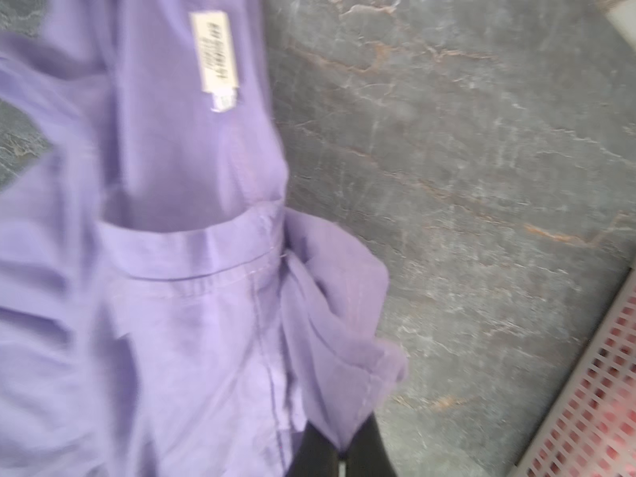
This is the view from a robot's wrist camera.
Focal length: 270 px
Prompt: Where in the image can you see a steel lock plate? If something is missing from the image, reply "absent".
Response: absent

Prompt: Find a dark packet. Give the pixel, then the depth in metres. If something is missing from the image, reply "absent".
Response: absent

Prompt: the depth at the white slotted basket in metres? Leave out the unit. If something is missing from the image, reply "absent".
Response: 0.200

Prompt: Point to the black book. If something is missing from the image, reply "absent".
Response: absent

